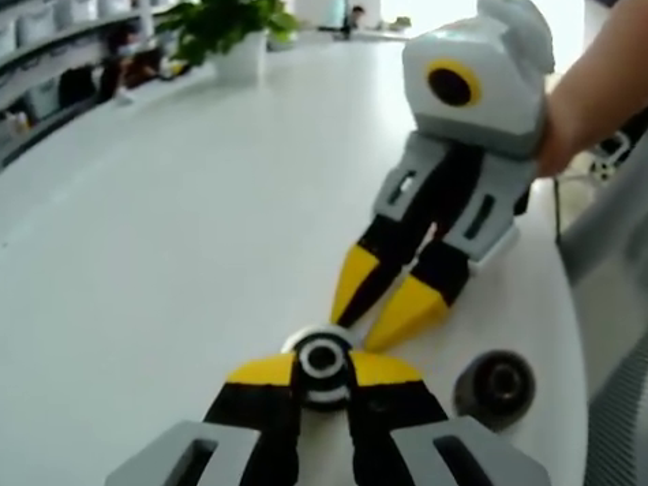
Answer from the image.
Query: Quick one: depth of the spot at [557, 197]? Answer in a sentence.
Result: Along the camera's viewing axis, the spot at [557, 197] is 209 millimeters out.
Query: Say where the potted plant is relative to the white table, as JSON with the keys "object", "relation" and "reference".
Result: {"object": "potted plant", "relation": "on", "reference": "white table"}
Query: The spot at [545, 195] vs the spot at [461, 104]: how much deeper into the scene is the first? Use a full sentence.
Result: The distance from the camera to the spot at [545, 195] minus the distance to the spot at [461, 104] comes out to 133 millimeters.
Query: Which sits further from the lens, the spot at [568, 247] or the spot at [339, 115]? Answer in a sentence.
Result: Of the spot at [339, 115] and the spot at [568, 247], the one sitting further away is the spot at [339, 115].
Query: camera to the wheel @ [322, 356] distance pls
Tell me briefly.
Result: The wheel @ [322, 356] is at a depth of 127 millimeters.
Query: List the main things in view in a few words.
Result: Two yellow-tipped grippers, two round parts, white table, potted plant, person's arm, shelves
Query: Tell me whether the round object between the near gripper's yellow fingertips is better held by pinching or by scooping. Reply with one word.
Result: Pinching
